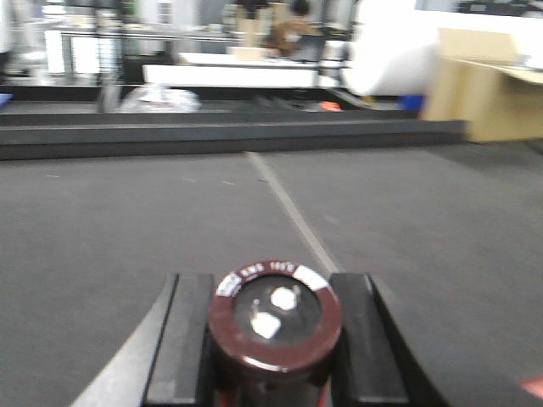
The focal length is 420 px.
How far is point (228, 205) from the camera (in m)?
0.874
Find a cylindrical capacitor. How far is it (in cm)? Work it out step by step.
Pixel: (276, 311)
Endpoints: (211, 333), (339, 333)
Size in pixels = 339 − 211 = 128 px
Real size ≈ 2.7 cm
Depth = focal length × real size ÷ size in pixels = 420 × 2.7 ÷ 128 = 8.9 cm
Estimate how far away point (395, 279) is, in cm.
68.5
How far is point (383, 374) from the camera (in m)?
0.083
